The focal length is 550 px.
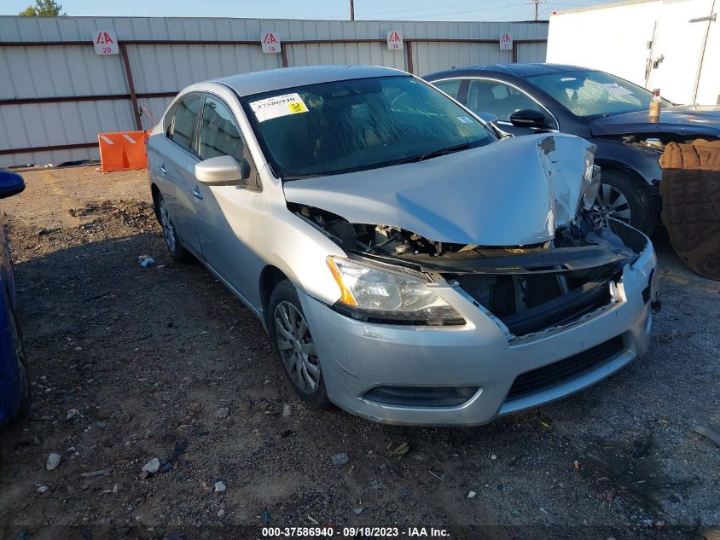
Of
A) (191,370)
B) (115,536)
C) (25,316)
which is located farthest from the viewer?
(25,316)

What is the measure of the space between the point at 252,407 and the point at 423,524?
124 cm

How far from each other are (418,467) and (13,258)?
210 inches

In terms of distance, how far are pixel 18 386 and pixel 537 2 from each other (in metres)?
61.5

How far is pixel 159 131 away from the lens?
519 centimetres

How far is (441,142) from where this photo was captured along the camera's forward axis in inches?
136

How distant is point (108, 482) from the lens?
257 cm

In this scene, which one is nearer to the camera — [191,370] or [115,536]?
[115,536]

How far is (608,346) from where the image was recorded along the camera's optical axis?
2.69 meters

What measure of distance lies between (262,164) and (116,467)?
173cm

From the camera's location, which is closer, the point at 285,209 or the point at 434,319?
the point at 434,319

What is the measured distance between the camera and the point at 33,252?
6106 millimetres

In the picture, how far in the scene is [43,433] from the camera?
116 inches

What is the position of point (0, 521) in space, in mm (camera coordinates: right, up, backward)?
(-1551, -1086, -2389)

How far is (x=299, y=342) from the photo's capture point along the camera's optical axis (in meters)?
2.88

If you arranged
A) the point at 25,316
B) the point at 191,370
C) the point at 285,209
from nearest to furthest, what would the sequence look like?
the point at 285,209
the point at 191,370
the point at 25,316

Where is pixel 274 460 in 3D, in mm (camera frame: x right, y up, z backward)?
(-410, -910, -2652)

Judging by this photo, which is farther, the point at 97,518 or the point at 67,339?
the point at 67,339

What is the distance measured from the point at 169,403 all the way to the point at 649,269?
2723mm

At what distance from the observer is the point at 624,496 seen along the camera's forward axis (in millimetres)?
2284

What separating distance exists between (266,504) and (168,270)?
3468 mm

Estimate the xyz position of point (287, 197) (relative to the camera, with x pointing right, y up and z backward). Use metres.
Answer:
(-0.38, 0.38, -2.89)

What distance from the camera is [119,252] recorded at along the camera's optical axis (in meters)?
5.95
